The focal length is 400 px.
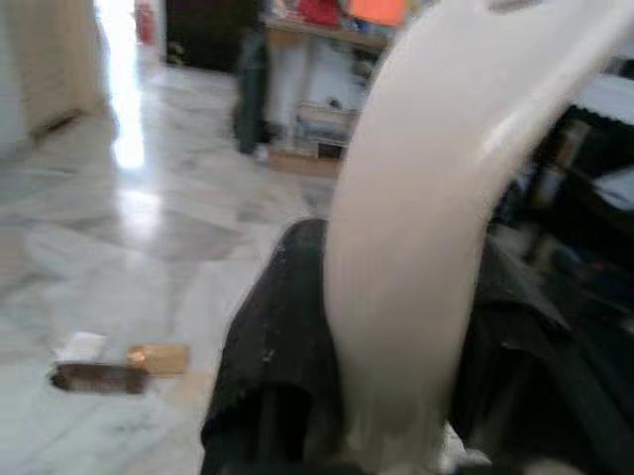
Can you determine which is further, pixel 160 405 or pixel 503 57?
pixel 160 405

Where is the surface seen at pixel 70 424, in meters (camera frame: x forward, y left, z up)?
(0.828, 0.508, -0.397)

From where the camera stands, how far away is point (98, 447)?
80.2 cm

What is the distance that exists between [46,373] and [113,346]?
141mm

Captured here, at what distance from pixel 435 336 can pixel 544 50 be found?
56mm

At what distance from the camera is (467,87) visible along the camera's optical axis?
8.0 cm

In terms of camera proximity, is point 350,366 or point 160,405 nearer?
point 350,366

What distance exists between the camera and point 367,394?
6.2cm

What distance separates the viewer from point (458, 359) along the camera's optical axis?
0.063m

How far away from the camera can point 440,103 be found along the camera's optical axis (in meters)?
0.082

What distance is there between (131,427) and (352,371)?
951mm

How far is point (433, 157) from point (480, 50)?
0.022 meters

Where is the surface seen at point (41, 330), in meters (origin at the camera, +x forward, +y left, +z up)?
(0.993, 0.683, -0.244)

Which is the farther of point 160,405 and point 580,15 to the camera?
point 160,405

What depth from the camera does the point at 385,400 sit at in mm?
61

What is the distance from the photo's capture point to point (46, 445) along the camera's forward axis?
79.7 cm

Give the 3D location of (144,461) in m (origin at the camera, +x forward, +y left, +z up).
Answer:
(0.793, 0.343, -0.455)

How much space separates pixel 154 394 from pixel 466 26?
994mm

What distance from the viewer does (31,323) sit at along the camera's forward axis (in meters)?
1.006

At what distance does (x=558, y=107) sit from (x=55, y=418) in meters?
1.041

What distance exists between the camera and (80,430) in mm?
821
